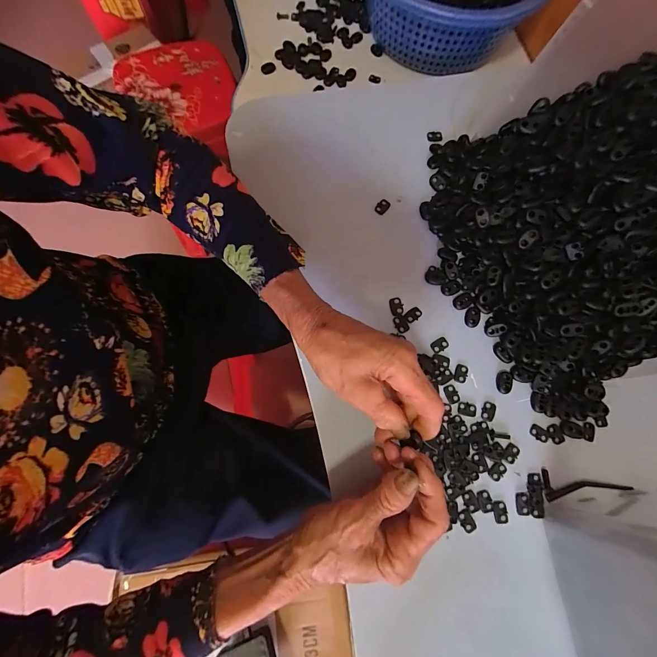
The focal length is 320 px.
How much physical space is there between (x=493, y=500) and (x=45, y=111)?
1.468 ft

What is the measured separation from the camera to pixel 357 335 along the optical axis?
0.235 meters

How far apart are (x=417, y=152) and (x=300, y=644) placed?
0.680 m

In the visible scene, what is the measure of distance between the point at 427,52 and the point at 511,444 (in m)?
0.535

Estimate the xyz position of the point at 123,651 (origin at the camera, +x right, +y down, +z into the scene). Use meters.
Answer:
(-0.148, 0.233, 0.232)

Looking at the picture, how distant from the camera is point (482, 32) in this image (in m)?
0.425

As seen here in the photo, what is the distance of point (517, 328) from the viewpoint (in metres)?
0.324

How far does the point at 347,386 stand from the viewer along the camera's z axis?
0.230 metres

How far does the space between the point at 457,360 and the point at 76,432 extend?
13.91 inches

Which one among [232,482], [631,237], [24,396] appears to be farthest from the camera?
[232,482]

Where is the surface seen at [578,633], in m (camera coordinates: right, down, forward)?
(0.210, 0.256, 0.269)

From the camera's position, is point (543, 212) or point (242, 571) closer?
point (242, 571)

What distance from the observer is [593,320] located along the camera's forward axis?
0.989ft

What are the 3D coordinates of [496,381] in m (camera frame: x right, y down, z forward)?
(0.171, 0.054, 0.325)

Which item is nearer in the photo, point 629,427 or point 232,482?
point 629,427

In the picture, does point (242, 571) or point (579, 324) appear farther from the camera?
point (579, 324)

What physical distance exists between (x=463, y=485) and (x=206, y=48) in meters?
1.056

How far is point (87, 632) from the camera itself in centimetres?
24.5

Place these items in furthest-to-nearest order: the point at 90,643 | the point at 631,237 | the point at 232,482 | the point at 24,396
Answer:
the point at 232,482 → the point at 631,237 → the point at 90,643 → the point at 24,396

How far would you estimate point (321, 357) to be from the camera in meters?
0.235

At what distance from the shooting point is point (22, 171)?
0.195 m

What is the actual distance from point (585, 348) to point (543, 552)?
191mm

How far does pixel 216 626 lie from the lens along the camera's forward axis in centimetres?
23.1
